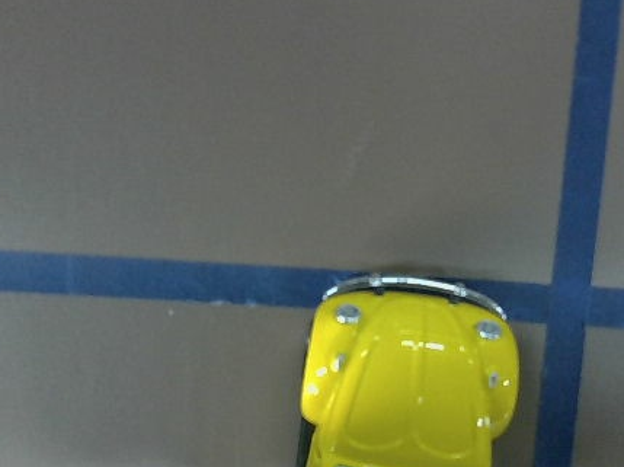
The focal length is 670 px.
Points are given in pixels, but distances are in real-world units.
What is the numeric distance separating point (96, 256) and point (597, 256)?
12.2 centimetres

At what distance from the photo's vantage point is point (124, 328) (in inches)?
6.56

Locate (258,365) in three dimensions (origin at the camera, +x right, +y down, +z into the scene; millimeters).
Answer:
(-13, 33, 166)

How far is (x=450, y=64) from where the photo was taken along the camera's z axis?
160 mm

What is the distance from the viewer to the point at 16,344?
16.8 centimetres

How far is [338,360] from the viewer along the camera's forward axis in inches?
5.41

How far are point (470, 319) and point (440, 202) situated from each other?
33mm

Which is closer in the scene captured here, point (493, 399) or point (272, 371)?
point (493, 399)

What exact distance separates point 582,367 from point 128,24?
0.451 feet

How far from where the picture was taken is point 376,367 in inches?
5.22

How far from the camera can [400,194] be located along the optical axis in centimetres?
16.3

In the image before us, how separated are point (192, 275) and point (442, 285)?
2.39 inches

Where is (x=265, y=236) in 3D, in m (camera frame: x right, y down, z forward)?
(-0.011, 0.001, 0.164)

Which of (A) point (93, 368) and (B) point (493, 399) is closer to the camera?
(B) point (493, 399)

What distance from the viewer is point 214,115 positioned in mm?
163

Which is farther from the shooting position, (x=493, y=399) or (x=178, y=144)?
(x=178, y=144)

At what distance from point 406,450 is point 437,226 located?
0.057 m

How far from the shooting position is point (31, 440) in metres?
0.169

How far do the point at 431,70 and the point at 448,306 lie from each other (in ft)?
0.187

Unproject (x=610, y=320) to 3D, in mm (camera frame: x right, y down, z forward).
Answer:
(75, 22, 163)

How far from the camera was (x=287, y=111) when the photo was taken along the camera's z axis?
0.532 ft
